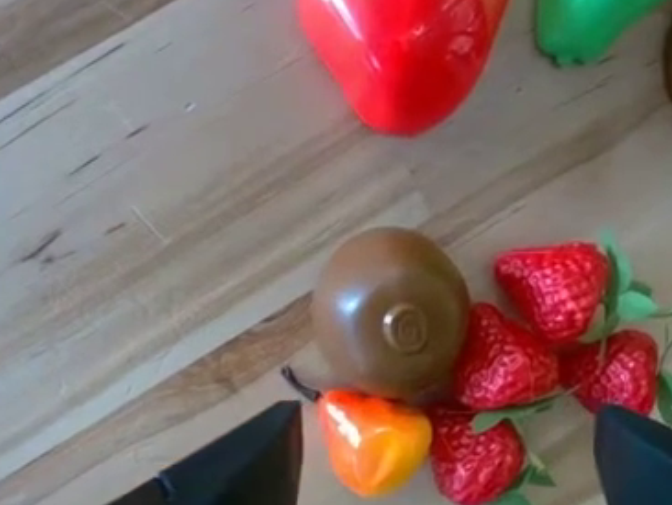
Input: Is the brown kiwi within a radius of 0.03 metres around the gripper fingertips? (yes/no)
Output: No
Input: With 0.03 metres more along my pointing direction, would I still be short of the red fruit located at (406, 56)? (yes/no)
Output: Yes
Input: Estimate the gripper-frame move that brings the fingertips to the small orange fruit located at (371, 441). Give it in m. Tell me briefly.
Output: Shift 0.016 metres left, 0.034 metres down and 0.055 metres forward.
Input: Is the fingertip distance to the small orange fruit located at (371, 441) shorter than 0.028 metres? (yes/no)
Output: No
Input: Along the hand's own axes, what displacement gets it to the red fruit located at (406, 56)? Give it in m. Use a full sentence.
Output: The gripper should go 0.006 metres left, 0.070 metres up and 0.071 metres forward.
